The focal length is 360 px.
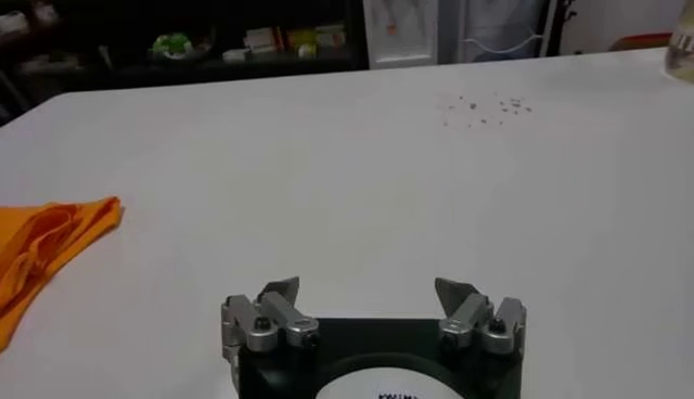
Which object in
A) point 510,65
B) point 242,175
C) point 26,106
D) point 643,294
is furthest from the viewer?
point 26,106

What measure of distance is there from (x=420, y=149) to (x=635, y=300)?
25.4 cm

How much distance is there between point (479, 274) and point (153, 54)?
2107 millimetres

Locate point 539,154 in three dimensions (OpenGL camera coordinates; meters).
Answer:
(0.209, 0.051, -0.391)

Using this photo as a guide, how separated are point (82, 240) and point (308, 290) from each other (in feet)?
0.896

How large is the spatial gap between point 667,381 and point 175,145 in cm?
58.2

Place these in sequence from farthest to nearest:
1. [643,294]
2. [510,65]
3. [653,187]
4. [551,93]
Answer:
[510,65] → [551,93] → [653,187] → [643,294]

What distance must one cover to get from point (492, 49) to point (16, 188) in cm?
186.5

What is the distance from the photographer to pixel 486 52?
162.5 cm

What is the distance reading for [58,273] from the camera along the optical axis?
35.4 cm

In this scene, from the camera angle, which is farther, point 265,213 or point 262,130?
point 262,130

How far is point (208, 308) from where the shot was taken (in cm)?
29.8

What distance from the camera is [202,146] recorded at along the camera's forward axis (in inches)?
20.12

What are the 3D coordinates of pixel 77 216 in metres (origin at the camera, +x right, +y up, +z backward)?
(-0.315, -0.018, -0.405)

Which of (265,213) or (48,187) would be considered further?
(48,187)

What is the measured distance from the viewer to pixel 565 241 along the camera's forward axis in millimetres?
299

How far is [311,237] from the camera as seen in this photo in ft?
1.126

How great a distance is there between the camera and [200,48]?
185.9cm

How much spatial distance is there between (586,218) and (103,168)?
1.959 feet

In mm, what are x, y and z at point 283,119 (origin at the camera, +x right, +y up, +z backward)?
(-102, 123, -537)

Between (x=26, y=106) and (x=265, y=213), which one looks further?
(x=26, y=106)

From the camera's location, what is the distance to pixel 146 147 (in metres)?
0.533

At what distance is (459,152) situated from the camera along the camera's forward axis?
1.358 feet
